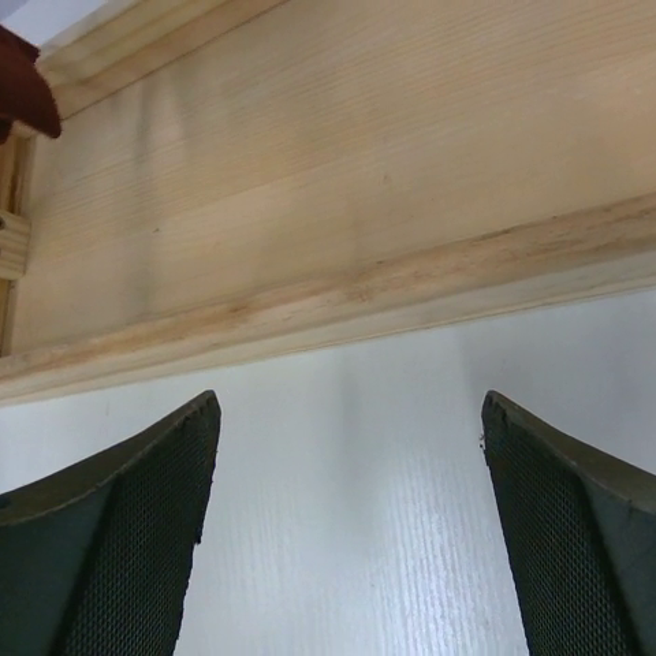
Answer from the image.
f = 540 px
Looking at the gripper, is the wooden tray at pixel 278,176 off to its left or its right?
Hmm, left.

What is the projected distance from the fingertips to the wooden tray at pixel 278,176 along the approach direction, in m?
Around 0.178 meters to go.

